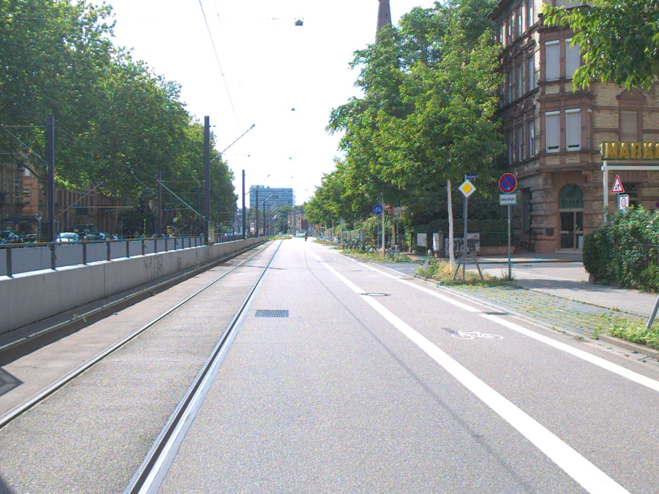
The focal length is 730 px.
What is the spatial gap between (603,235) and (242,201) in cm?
5130

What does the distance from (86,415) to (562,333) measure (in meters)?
8.06

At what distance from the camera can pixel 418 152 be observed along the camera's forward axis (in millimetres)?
25236

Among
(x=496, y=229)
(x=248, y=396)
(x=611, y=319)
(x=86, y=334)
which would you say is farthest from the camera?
(x=496, y=229)

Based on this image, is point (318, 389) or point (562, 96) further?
point (562, 96)

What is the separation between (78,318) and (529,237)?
37234 millimetres

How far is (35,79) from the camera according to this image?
4351 centimetres

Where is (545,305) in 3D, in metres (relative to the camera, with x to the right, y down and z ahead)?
(4.66, 1.19, 16.03)

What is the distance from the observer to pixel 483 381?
7879mm

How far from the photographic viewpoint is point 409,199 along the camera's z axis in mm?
43191

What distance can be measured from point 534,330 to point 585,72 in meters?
4.73

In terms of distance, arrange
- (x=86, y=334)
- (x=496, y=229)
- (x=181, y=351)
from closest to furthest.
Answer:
(x=181, y=351)
(x=86, y=334)
(x=496, y=229)

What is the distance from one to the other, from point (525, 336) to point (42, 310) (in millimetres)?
7545

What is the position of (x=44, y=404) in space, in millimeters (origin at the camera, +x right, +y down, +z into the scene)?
(-2522, 1333, 6451)

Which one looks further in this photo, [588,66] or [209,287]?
[209,287]

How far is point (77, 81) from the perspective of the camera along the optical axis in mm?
56522

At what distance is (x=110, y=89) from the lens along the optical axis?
63.7 m

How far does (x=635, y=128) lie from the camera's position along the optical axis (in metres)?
41.6

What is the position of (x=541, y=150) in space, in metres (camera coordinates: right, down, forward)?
(11.85, -5.17, 41.43)

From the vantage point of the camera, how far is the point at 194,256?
3109cm

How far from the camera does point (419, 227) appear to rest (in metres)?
50.3

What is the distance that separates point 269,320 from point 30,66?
115 ft

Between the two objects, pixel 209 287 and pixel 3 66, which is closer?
pixel 209 287
